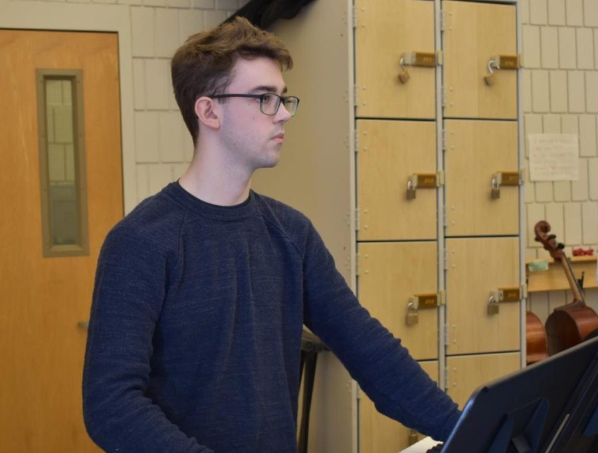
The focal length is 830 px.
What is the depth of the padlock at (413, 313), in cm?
323.2
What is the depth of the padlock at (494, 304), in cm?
337.1
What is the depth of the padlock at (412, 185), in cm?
321.5
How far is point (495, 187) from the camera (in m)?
3.365
